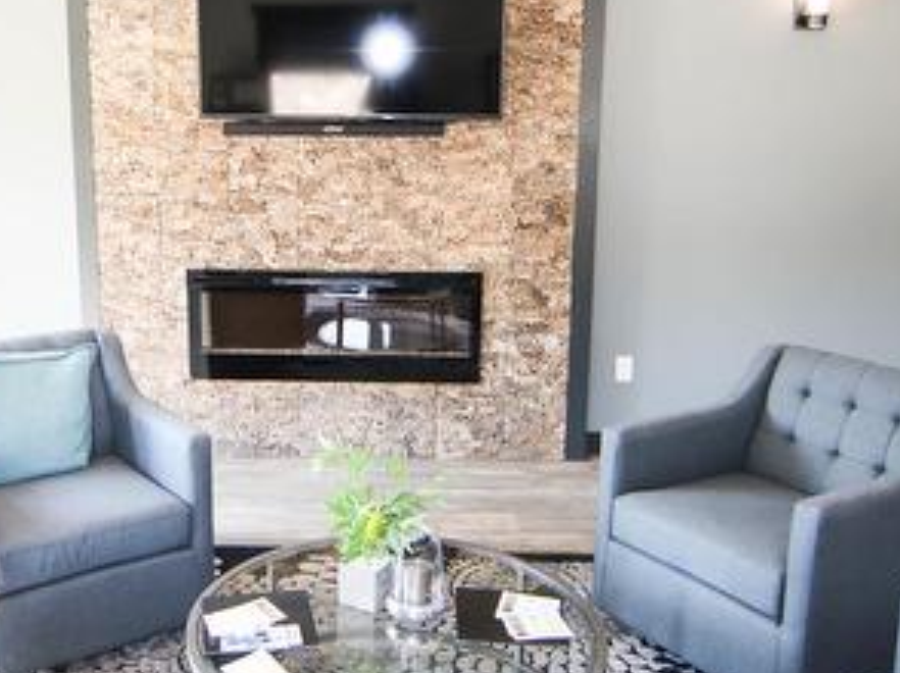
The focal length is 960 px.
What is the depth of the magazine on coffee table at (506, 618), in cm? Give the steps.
Endpoints: (453, 613), (567, 621)
Physical size ≈ 27.4 cm
Size in the image = √((567 − 453)² + (621 − 613)²) = 114 px
Depth = focal length × physical size ÷ size in the image = 960 × 27.4 ÷ 114 = 230.7 cm
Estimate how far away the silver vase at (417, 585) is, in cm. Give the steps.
Endpoints: (423, 532), (423, 628)
Physical size ≈ 22.9 cm
Size in the image = 628 − 532 = 96 px
Depth = focal length × physical size ÷ size in the image = 960 × 22.9 ÷ 96 = 229.0 cm
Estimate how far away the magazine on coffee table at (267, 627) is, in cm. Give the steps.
Endpoints: (204, 627), (313, 617)
Physical size ≈ 26.0 cm
Size in the image = √((313 − 204)² + (627 − 617)²) = 109 px
Depth = focal length × physical size ÷ size in the image = 960 × 26.0 ÷ 109 = 229.0 cm
